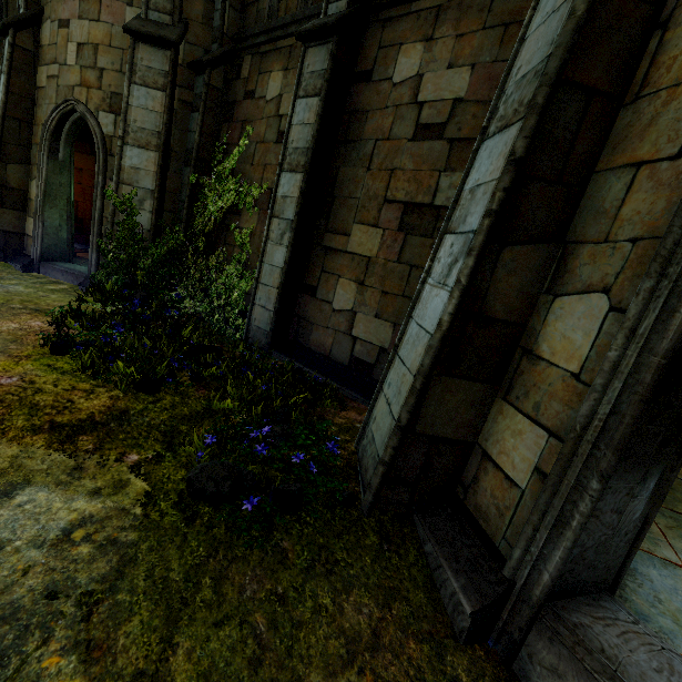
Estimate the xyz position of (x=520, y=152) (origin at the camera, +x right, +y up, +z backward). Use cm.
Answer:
(117, 123, -232)

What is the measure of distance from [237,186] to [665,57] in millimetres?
6858

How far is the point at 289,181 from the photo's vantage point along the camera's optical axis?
587 cm

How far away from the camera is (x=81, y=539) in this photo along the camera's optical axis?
2.23 metres

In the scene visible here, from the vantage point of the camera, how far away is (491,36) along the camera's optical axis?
443 centimetres

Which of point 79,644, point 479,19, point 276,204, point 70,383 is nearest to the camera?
point 79,644

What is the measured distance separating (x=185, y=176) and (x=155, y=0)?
3256 millimetres

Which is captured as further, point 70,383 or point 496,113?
point 70,383

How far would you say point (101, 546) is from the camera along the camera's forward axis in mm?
2215

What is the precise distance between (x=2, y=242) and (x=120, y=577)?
10709 millimetres

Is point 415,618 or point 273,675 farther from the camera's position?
point 415,618

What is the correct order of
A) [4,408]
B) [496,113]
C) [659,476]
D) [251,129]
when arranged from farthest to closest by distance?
[251,129]
[4,408]
[496,113]
[659,476]

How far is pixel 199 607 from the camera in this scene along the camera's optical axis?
2070 mm

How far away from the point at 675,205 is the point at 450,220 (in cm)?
155

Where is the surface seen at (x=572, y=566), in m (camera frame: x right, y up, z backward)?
(1.45, -1.41, -2.25)

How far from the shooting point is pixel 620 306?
2133mm

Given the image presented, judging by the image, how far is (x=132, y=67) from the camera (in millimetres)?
7055

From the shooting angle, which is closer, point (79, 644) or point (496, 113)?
point (79, 644)

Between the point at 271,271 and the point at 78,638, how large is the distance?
5168 millimetres

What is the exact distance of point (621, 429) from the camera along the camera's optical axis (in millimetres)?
1961

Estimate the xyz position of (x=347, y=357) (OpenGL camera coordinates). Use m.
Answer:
(0.10, -0.26, -5.73)

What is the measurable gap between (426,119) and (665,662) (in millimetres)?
5770

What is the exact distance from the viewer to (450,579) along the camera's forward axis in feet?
8.32
